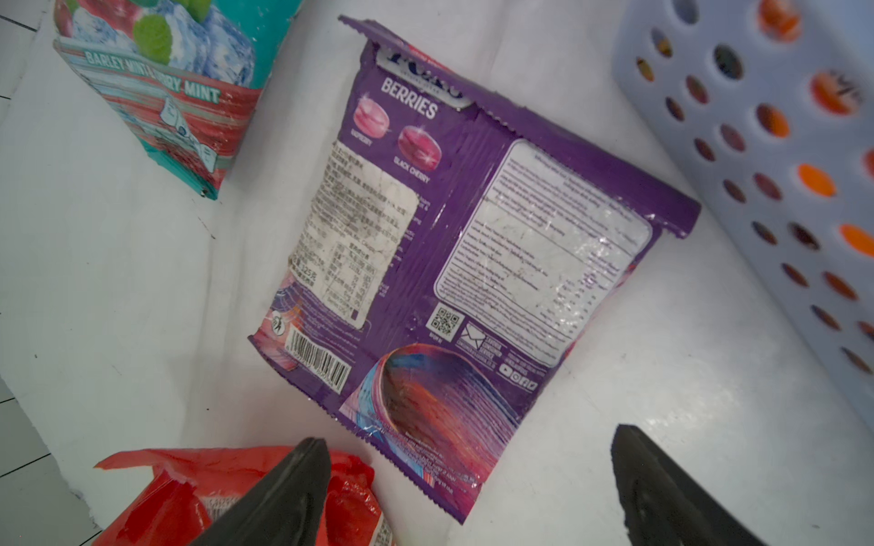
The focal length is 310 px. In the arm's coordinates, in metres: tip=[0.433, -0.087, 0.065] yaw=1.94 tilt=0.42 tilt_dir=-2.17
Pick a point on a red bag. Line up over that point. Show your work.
Red bag: pixel (189, 496)
Going straight down, the gripper lands at: (467, 408)
Gap right in the picture ≈ -0.126 m
Gap up in the picture ≈ -0.050 m
Picture right, in the arm's axes = (cos(yaw), sin(yaw)) = (cos(1.94), sin(1.94)) = (-0.361, 0.933)
Picture up, in the arm's axes = (-sin(yaw), cos(yaw)) = (-0.933, -0.361)
Move = gap right × picture right + gap up × picture up = -0.126 × (-0.361, 0.933) + (-0.050) × (-0.933, -0.361) = (0.092, -0.100) m
Target = tip + move = (0.433, -0.087) + (0.092, -0.100) = (0.525, -0.187) m
Distance to move = √(0.092² + (-0.100)²) = 0.136 m
Lined up to begin with (within 0.02 m)? 0.136 ≥ 0.02, so no
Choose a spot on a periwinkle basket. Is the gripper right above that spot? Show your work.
Periwinkle basket: pixel (757, 142)
Going straight down, the gripper lands at: (467, 408)
Gap right in the picture ≈ 0.074 m
Gap up in the picture ≈ 0.082 m
Picture right, in the arm's axes = (cos(yaw), sin(yaw)) = (cos(1.94), sin(1.94)) = (-0.361, 0.933)
Picture up, in the arm's axes = (-sin(yaw), cos(yaw)) = (-0.933, -0.361)
Move = gap right × picture right + gap up × picture up = 0.074 × (-0.361, 0.933) + 0.082 × (-0.933, -0.361) = (-0.103, 0.039) m
Target = tip + move = (0.433, -0.087) + (-0.103, 0.039) = (0.330, -0.048) m
Distance to move = √((-0.103)² + 0.039²) = 0.110 m
Lined up (within 0.02 m)? 0.110 ≥ 0.02, so no
